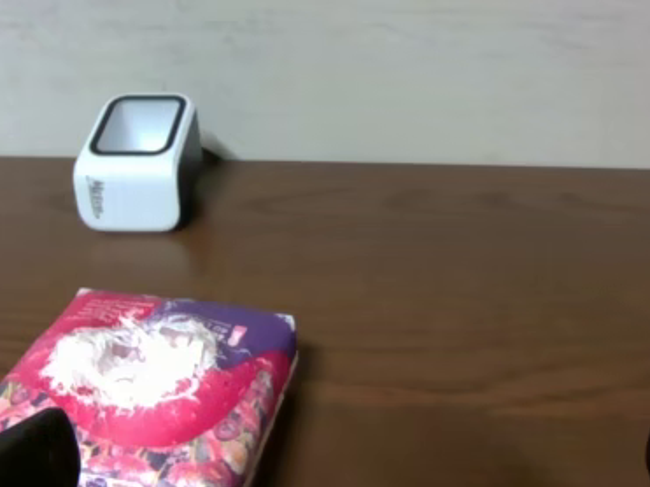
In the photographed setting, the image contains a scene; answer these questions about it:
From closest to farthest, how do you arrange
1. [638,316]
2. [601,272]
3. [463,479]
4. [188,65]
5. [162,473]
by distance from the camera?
[162,473] → [463,479] → [638,316] → [601,272] → [188,65]

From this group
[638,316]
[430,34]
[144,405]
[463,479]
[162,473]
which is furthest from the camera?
[430,34]

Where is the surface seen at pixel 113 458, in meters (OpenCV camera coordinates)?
(-0.083, 0.085, 0.226)

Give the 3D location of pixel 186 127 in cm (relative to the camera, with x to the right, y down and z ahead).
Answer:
(-11.9, -10.1, 49.8)

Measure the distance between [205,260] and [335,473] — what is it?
22.7 centimetres

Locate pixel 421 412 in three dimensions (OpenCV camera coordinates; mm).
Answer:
(54, 94, 312)

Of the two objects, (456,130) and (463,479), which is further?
(456,130)

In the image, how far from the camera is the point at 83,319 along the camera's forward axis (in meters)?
0.298

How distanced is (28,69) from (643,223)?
615 millimetres

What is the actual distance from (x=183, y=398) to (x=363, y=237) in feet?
0.856

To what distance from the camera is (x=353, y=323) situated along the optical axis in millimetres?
382

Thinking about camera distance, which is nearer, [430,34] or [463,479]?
[463,479]

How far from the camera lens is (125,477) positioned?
0.722 ft

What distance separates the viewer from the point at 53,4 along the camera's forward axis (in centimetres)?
56.0

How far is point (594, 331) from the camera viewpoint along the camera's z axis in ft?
1.189

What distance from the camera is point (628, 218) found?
49.0 centimetres

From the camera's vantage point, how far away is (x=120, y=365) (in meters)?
0.264

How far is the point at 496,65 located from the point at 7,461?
1.787 feet

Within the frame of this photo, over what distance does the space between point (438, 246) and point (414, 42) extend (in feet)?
0.684

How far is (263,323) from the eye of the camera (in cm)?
30.0

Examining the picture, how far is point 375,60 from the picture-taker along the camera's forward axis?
0.551m

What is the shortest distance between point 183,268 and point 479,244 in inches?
9.33

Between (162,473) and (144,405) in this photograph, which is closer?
(162,473)
